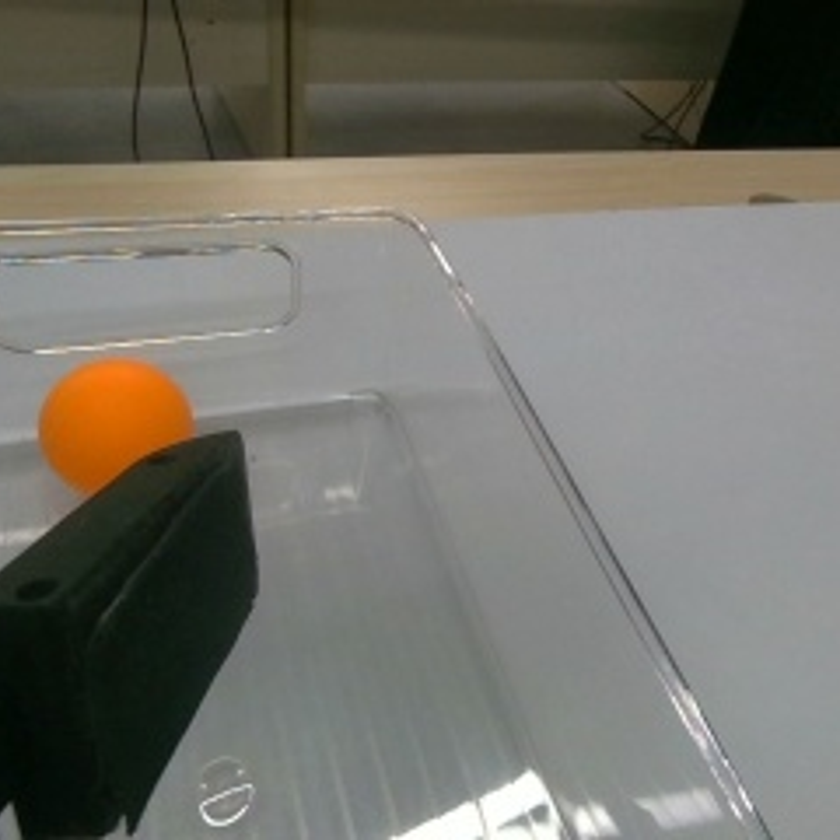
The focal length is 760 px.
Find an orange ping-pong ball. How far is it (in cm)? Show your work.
Location: (117, 411)
Edges: (43, 454), (170, 380)
Apparent size = sqrt((170 - 43)^2 + (454 - 380)^2) = 147 px
Actual size: about 4.0 cm
Depth = focal length * actual size / apparent size = 760 * 4.0 / 147 = 20.7 cm
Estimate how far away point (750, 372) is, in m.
0.337
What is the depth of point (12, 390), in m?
0.235
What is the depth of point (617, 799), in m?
0.199
